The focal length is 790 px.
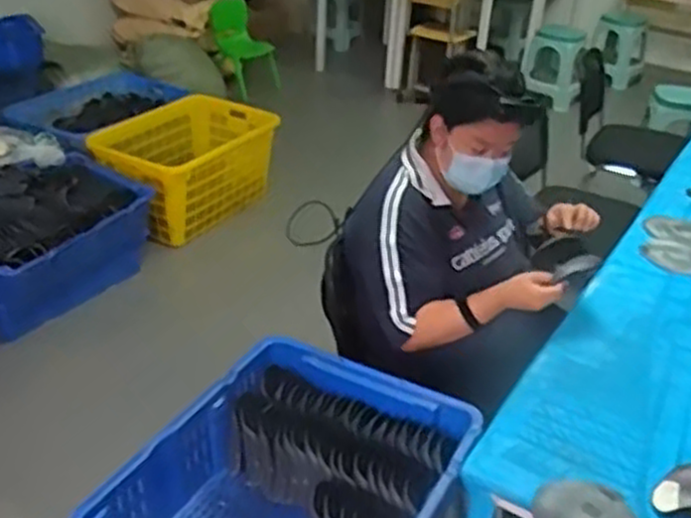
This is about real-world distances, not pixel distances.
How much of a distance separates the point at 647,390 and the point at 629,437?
0.143 metres

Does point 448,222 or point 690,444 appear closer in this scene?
point 690,444

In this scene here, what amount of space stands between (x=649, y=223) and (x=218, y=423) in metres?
1.266

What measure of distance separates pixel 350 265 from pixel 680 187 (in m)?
1.113

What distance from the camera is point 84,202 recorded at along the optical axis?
2.795 metres

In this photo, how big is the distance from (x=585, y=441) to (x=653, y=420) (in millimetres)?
148

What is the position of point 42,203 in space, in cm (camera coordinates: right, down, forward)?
(-106.3, -19.4, 275.2)

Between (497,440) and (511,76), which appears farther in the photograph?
(511,76)

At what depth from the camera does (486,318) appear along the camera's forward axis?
64.69 inches

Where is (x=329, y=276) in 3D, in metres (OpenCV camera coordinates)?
(-0.039, 0.041, 1.873)

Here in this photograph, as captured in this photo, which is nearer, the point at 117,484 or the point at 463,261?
the point at 117,484

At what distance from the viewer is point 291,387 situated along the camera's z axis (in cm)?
142.1

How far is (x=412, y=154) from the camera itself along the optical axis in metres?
1.729

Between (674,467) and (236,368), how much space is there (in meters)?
0.744

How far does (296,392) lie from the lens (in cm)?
142.1

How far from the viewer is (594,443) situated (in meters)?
1.312

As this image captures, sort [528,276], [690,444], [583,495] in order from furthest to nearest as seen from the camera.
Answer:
[528,276]
[690,444]
[583,495]

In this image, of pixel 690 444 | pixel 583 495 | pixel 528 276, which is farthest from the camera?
pixel 528 276

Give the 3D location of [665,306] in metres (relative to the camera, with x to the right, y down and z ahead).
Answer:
(0.698, 0.102, 1.717)

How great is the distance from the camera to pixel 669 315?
169.2 centimetres

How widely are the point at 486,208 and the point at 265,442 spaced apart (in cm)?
81.0

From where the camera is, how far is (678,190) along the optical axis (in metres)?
2.266

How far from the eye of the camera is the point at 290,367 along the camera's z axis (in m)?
1.438
